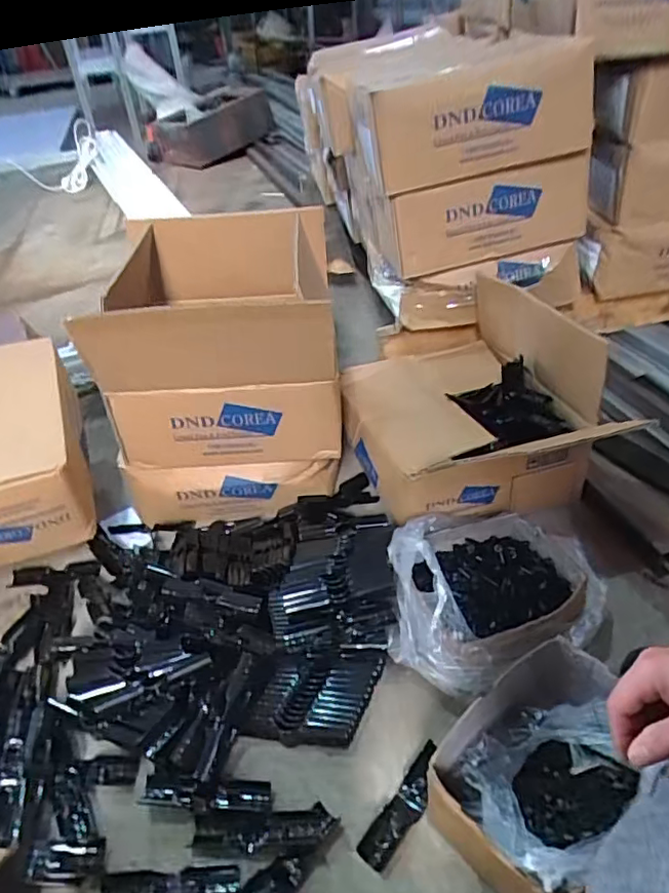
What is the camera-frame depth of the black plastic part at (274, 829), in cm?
58.0
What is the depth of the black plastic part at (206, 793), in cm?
60.6
